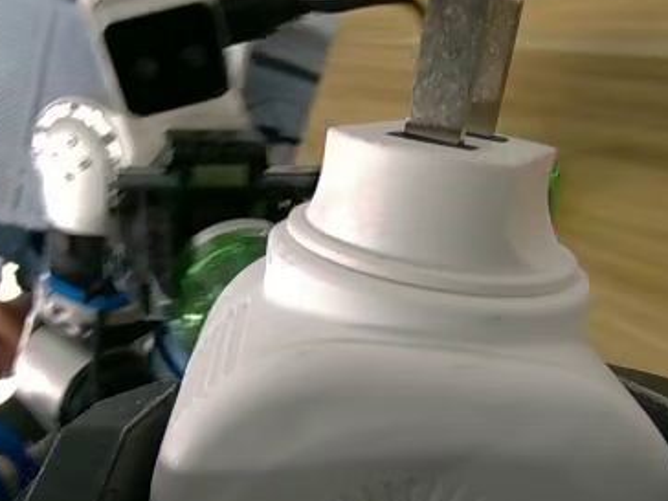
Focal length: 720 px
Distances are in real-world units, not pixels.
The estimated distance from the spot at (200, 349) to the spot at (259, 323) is 1.1 cm.
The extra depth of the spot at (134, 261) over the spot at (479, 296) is 18.9 cm.
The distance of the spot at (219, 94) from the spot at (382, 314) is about 19.5 cm.
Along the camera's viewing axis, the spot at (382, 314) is 7.0 cm out.
